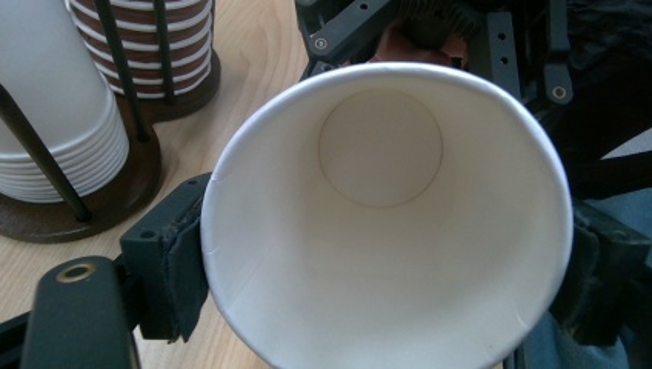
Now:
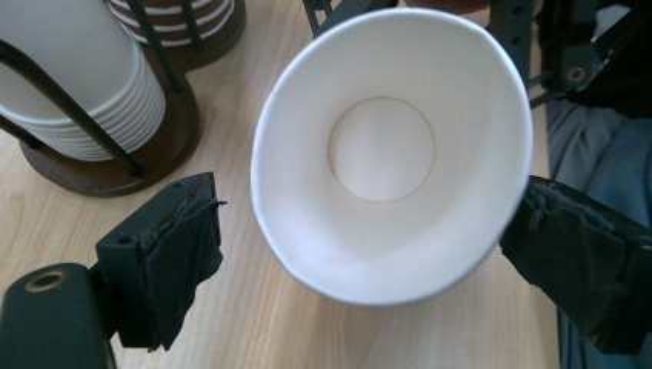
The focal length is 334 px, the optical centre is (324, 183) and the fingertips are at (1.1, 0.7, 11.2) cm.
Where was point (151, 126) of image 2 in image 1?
[110, 171]
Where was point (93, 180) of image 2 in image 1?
[30, 223]
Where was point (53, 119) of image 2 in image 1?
[6, 153]
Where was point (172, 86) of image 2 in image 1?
[138, 135]
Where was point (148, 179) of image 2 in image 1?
[97, 225]
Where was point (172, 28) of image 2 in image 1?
[149, 81]
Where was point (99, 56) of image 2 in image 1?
[72, 96]
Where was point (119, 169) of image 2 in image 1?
[64, 214]
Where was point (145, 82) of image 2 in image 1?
[113, 127]
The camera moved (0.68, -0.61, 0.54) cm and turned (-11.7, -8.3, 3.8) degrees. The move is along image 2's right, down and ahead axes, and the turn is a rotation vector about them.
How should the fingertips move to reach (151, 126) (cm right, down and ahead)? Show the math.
Same point in image 1: (110, 171)
Lens distortion: small
Without the rotation = (110, 171) rotated by (11.7, 8.3, -3.8) degrees = (166, 117)
Disparity in x = 166 - 151 = 15 px
Pixels from centre = 166 - 324 = -158 px
Depth = (focal length * move right - pixels from centre * move ahead) / disparity = (334 * 0.68 - (-158) * 0.54) / 15 = (227.12 - (-85.32)) / 15 = 312.44 / 15 = 20.8 cm
Right of the camera = (x - centre x) * depth / focal length = (151 - 324) * 20.8 / 334 = -10.8 cm
Down from the camera = (y - centre y) * depth / focal length = (126 - 183) * 20.8 / 334 = -3.5 cm
From the fingertips = (right, down, depth) - fingertips = (-10.8, -3.5, 20.8) - (1.1, 0.7, 11.2) = (-11.9, -4.2, 9.6) cm
If I closed now, would that point be between the fingertips? no
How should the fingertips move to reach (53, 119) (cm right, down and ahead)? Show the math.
Same point in image 1: (6, 153)
Lens distortion: small
Without the rotation = (6, 153) rotated by (11.7, 8.3, -3.8) degrees = (76, 108)
Disparity in x = 76 - 53 = 23 px
Pixels from centre = 76 - 324 = -248 px
Depth = (focal length * move right - pixels from centre * move ahead) / disparity = (334 * 0.68 - (-248) * 0.54) / 23 = (227.12 - (-133.92)) / 23 = 361.04 / 23 = 15.7 cm
Right of the camera ≈ -12.9 cm
Down from the camera ≈ -3.1 cm
From the fingertips = (right, down, depth) - fingertips = (-12.9, -3.1, 15.7) - (1.1, 0.7, 11.2) = (-14.0, -3.8, 4.5) cm
If I closed now, would that point be between the fingertips? no
